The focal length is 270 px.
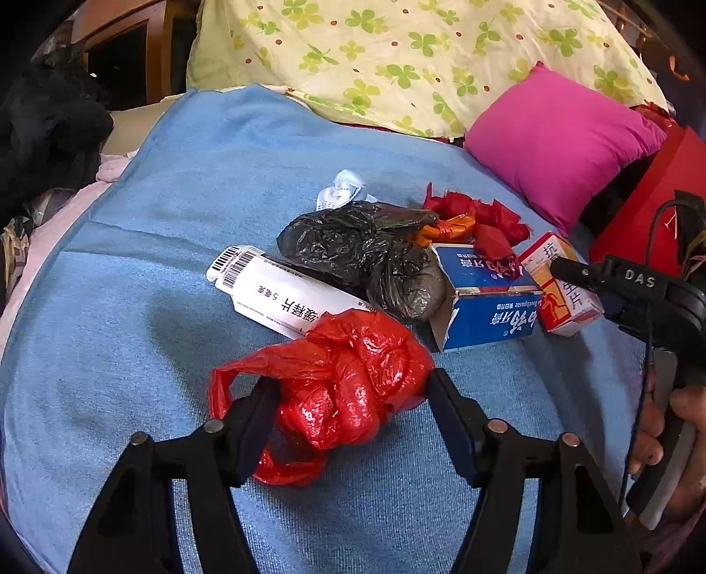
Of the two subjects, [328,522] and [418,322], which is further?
[418,322]

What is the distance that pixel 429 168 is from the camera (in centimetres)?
37.8

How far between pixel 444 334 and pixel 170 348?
17.5 centimetres

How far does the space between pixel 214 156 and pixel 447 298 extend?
14.93 inches

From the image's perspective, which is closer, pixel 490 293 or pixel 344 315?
pixel 344 315

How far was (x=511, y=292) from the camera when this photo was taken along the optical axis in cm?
16.0

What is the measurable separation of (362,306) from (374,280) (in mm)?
17

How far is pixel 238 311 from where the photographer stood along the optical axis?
0.16 meters

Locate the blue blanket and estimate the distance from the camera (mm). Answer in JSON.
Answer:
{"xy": [133, 318], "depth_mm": 148}

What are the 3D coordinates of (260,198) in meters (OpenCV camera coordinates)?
(-0.095, -0.108, 0.261)

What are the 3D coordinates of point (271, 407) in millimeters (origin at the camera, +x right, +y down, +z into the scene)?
(-30, 41, 95)

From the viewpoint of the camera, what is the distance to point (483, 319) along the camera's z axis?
0.16 meters

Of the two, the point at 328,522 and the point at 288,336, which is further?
the point at 288,336

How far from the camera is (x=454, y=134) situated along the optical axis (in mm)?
657

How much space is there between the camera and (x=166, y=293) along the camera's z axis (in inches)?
6.56

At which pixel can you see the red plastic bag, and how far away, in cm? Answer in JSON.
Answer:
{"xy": [344, 384], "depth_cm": 10.2}

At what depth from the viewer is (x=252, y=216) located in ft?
0.79

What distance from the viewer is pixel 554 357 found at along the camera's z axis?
17.7cm

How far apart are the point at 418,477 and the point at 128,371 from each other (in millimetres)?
186
